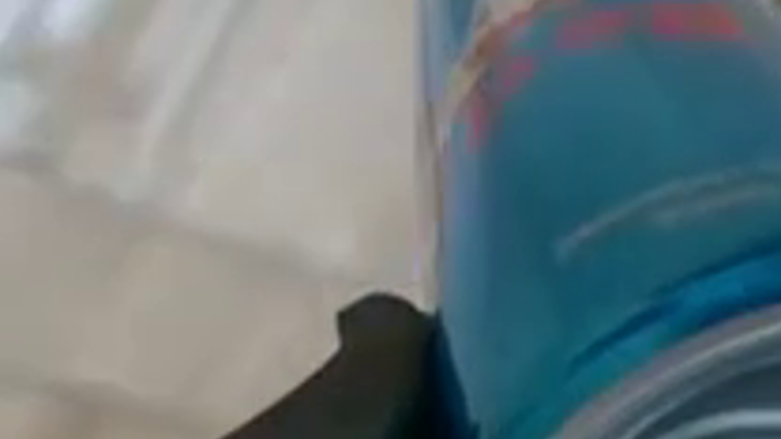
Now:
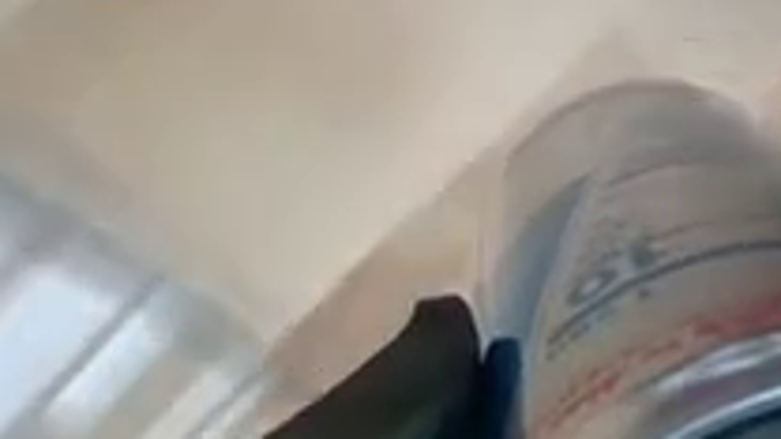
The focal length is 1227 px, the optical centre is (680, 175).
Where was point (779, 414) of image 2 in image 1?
moved
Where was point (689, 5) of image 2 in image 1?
out of view
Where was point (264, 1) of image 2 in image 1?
out of view
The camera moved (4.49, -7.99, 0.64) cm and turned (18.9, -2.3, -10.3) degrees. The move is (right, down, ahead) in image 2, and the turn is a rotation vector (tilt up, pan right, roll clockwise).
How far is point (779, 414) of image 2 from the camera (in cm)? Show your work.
In image 1: it moved, so can't triangulate
Depth ≈ 7.6 cm
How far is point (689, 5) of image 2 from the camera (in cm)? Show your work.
In image 1: out of view, so can't triangulate
Depth ≈ 32.2 cm
